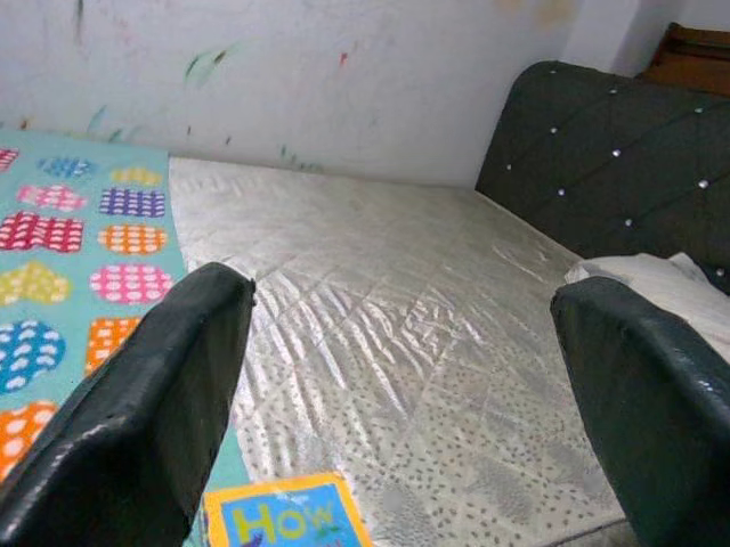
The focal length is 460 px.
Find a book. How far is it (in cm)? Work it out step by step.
Location: (285, 520)
Endpoints: (204, 509), (357, 509)
Size in the image = 357 - 204 = 153 px
Physical size ≈ 16.1 cm
Depth = focal length * physical size / size in the image = 460 * 16.1 / 153 = 48.4 cm
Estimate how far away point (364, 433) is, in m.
0.61
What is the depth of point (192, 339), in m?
0.07
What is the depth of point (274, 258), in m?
0.96
